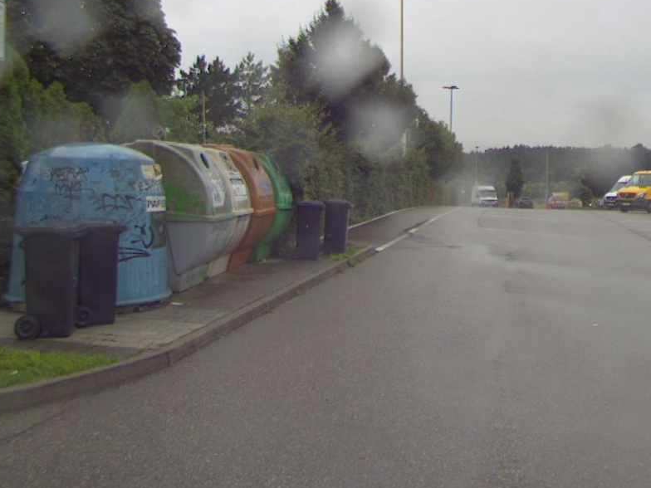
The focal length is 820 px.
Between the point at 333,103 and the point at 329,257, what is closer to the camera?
the point at 329,257

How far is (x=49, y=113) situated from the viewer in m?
9.93

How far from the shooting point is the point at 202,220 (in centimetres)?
934

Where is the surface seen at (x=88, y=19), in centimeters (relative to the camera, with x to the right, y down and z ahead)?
(-505, -462, 1737)

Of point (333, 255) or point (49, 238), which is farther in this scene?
point (333, 255)

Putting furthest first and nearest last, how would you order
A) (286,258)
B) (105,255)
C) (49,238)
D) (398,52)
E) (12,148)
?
1. (398,52)
2. (286,258)
3. (12,148)
4. (105,255)
5. (49,238)

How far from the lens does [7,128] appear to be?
28.7 ft

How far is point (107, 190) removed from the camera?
26.2 ft

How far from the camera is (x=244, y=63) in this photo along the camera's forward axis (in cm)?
6758

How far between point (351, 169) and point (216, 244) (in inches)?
575

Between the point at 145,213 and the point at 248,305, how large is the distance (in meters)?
1.37

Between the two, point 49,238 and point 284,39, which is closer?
point 49,238

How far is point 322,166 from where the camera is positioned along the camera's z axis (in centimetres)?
1977

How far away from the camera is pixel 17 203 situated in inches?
317

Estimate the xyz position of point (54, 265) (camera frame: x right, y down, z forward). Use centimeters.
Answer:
(-226, 16, 700)

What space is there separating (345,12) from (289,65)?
7.70 ft

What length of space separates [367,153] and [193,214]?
17.9 m

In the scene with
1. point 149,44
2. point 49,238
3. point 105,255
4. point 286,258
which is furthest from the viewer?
point 149,44

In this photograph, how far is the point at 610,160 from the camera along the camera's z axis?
64392mm

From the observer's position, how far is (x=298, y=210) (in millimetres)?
13179

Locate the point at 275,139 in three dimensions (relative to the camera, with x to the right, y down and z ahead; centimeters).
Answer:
(-81, -164, 1321)

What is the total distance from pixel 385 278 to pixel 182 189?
328cm

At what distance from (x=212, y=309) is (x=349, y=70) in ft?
54.3
